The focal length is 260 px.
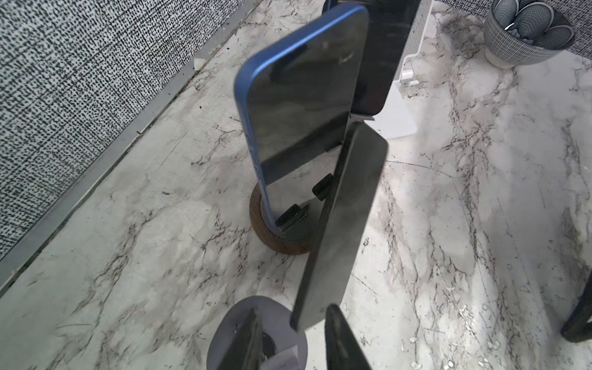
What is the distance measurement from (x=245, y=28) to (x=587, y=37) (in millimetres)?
608

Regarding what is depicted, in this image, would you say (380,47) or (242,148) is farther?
(242,148)

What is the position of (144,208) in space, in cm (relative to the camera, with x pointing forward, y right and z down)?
(26.7, -15.9, 2.3)

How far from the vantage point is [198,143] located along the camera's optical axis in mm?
302

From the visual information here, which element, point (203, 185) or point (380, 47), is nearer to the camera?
point (380, 47)

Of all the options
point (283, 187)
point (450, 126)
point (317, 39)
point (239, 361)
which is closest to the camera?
point (239, 361)

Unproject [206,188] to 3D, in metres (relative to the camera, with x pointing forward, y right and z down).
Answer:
(0.282, -0.099, 0.003)

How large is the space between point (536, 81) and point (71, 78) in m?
0.616

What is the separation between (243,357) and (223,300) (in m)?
0.190

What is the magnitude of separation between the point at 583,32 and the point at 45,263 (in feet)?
2.803

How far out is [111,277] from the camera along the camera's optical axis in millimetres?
241

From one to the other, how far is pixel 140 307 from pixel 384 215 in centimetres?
25.7

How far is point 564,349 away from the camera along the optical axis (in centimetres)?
25.3

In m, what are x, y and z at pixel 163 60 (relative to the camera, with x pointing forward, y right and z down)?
(0.335, -0.179, -0.156)

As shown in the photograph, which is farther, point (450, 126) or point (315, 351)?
point (450, 126)

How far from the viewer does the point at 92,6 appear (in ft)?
0.788

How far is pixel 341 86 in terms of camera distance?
13.4cm

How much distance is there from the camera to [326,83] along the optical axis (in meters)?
0.123

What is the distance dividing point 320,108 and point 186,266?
0.658 feet

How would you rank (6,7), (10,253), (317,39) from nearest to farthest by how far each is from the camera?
(317,39) → (6,7) → (10,253)

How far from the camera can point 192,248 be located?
0.843 ft

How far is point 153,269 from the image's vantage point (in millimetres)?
247

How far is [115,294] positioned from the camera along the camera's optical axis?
236 mm
